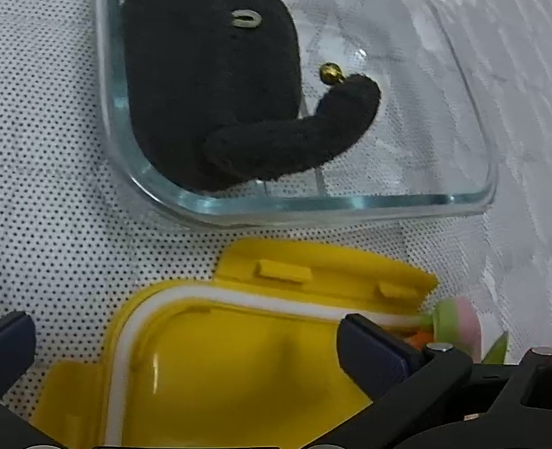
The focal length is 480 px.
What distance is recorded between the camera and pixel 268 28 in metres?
0.15

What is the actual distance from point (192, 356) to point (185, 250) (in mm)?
43

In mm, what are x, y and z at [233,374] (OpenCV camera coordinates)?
(-15, 59, 184)

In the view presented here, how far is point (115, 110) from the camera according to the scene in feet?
0.45

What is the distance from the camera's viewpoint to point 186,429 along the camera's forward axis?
6.63 inches

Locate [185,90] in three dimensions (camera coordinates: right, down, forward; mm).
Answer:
(-27, -42, 145)

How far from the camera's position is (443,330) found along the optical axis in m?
0.19

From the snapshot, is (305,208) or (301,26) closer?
(305,208)

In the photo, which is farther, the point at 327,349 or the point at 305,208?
the point at 327,349

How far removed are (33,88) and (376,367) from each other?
0.16m

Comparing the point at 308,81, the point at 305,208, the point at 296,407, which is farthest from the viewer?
the point at 308,81

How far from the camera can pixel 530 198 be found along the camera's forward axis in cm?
33.6

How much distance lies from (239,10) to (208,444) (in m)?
0.15

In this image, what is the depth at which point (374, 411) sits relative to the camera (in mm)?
79

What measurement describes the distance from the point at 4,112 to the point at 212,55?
0.09 meters

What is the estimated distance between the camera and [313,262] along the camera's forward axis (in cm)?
20.2

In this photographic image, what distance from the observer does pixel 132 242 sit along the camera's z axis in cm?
18.4
